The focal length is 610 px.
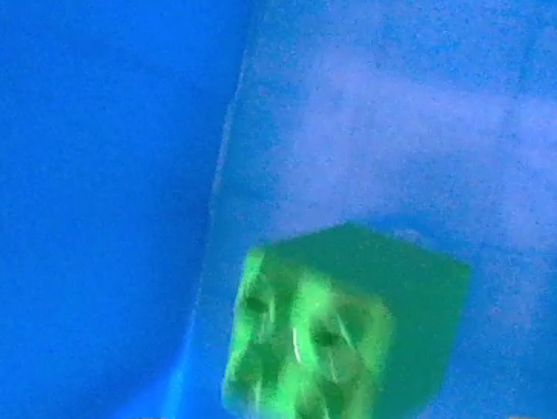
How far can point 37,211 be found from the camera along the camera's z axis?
112mm

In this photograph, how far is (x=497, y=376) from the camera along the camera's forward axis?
0.176m

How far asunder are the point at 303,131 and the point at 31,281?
0.097m

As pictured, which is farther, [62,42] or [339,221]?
[339,221]

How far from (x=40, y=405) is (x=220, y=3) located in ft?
0.357

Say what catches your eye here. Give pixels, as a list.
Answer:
- green studded plastic brick [349,339]

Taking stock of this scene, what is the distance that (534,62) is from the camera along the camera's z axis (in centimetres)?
16.9

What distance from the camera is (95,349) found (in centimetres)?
14.3

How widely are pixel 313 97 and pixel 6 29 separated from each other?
0.338 ft

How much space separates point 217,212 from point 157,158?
0.149 feet

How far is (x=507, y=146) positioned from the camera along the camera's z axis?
0.172 m

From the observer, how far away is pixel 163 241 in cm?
16.6

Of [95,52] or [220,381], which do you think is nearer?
[95,52]

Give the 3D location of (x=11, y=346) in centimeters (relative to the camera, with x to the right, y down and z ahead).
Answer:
(-4.8, 2.5, 11.3)

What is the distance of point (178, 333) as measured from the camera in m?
0.191

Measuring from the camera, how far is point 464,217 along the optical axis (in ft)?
0.577

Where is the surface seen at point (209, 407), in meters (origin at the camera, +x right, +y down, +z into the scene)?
(-0.022, 0.065, 0.198)

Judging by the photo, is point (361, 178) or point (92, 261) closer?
point (92, 261)
